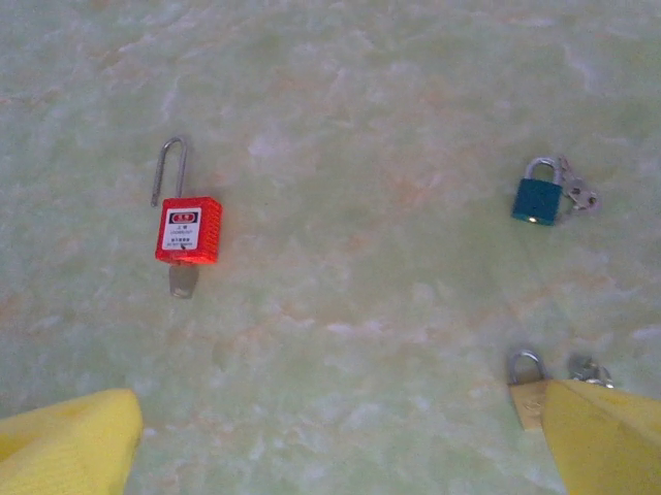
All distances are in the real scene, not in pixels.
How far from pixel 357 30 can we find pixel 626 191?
8.74 inches

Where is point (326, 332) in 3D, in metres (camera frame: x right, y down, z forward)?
(-0.004, 0.055, 0.264)

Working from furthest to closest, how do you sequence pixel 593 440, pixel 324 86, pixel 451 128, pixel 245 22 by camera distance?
1. pixel 245 22
2. pixel 324 86
3. pixel 451 128
4. pixel 593 440

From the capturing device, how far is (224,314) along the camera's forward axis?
0.926 ft

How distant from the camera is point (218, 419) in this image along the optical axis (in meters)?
0.27

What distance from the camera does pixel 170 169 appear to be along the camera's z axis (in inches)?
12.64

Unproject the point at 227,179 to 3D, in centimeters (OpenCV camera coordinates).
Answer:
(-8.1, -5.2, 30.7)

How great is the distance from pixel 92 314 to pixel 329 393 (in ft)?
0.64

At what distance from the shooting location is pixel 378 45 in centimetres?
30.7

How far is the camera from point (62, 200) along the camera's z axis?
33.8 cm

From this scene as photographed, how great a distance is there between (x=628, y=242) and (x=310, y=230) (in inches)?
7.80

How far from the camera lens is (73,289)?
1.031ft

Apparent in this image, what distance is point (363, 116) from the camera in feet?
0.97

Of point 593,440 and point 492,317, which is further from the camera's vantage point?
point 492,317

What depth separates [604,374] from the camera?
224mm

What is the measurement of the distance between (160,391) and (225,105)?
0.731 ft

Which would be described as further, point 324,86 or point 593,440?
point 324,86

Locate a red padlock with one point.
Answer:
(188, 229)
